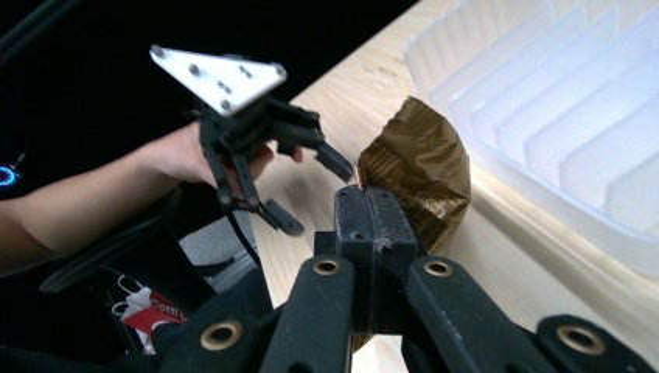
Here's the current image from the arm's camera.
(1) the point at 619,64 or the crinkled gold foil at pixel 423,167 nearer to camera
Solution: The crinkled gold foil at pixel 423,167.
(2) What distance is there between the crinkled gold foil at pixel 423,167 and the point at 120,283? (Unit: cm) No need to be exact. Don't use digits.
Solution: One hundred twenty-seven centimetres.
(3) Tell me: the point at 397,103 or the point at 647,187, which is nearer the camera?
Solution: The point at 647,187.
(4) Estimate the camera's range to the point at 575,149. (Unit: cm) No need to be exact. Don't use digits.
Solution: Twenty-five centimetres.
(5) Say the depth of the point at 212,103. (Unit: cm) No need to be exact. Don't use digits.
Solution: Twenty-three centimetres.
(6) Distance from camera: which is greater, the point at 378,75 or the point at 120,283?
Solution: The point at 120,283.
